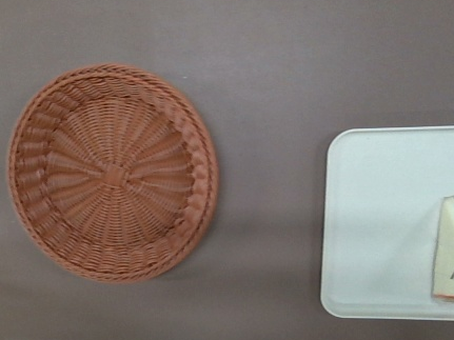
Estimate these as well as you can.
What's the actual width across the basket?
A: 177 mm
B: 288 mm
B
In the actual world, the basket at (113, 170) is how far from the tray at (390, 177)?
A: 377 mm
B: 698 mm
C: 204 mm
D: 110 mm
A
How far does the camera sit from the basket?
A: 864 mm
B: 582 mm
B
